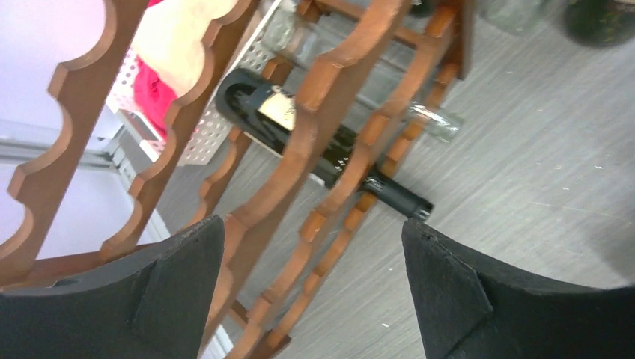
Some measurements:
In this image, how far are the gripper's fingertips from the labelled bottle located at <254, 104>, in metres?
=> About 0.268m.
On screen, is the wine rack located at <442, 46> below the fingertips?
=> No.
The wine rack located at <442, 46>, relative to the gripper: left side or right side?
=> Right.
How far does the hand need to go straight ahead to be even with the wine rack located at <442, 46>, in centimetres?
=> About 16.8cm.
